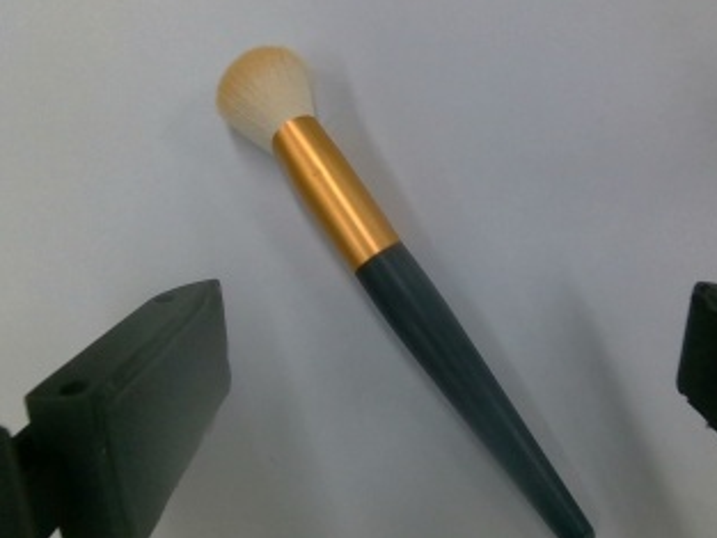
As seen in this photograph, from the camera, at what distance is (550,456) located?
0.442 feet

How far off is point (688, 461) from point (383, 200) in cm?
11.3

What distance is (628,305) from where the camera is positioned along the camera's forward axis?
0.135m

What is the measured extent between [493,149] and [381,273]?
5.3 centimetres

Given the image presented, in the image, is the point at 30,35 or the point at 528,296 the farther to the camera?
the point at 30,35

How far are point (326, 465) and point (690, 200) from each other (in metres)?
0.132

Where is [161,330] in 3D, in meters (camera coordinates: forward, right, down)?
(0.076, -0.029, 0.009)

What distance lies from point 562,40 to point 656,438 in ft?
0.397

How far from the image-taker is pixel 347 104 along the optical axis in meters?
0.162

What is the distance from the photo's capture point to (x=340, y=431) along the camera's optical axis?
150 millimetres

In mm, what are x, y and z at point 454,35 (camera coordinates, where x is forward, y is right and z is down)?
(156, 31, -75)

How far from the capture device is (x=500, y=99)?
0.494ft

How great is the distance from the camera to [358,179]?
0.469 feet

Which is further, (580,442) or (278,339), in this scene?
(278,339)

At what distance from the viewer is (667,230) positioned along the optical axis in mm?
135

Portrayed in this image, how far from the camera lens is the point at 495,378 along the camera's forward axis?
0.461ft

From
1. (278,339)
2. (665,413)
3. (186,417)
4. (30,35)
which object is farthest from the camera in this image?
(30,35)

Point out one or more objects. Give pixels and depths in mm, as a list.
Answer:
- brush (337, 193): 140 mm
